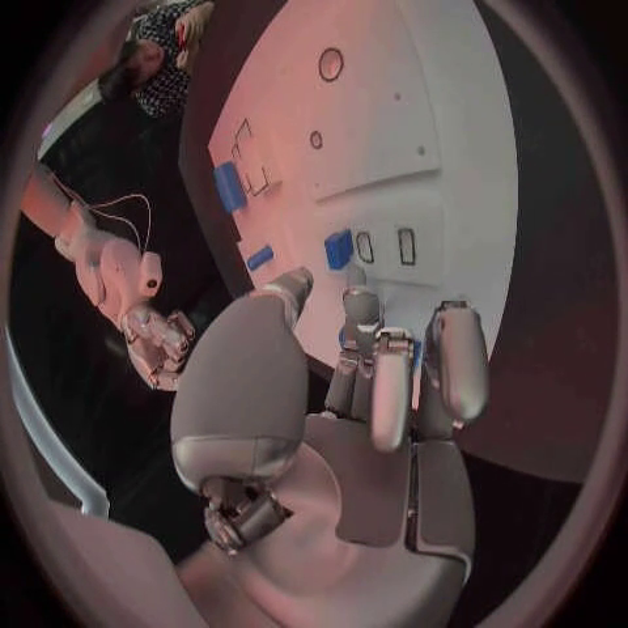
Depth of the spot at pixel (226, 162) from the viewer, in inches? Leave out the unit. 7.8
Depth of the spot at pixel (271, 230) from the viewer, in inches? Leave out the unit. 8.8
Depth of the spot at pixel (249, 195) from the viewer, in inches? Leave out the unit. 8.8
Depth of the spot at pixel (326, 123) from the viewer, in inches? Leave out the unit. 4.2
Depth of the spot at pixel (327, 274) from the viewer, in inches? Leave out the unit. 7.6
Depth of the spot at pixel (408, 261) from the viewer, in inches? Leave out the unit. 4.8
Can you measure the spot at pixel (226, 162) to the spot at pixel (416, 246), in inches? Leave out the unit. 10.0
